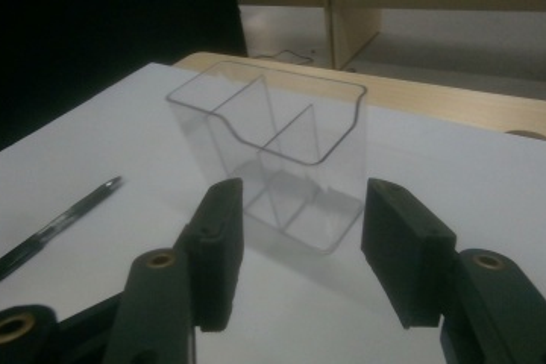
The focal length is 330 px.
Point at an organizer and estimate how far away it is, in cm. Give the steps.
Pixel: (232, 108)
Edges: (188, 140), (364, 173)
Size in pixels = √((364 - 188)² + (173 - 140)²) = 179 px
Actual size ≈ 13.2 cm
Depth = focal length · actual size / size in pixels = 330 · 13.2 / 179 = 24.3 cm
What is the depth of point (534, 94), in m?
1.402
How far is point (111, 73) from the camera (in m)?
1.055
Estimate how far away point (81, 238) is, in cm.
29.2
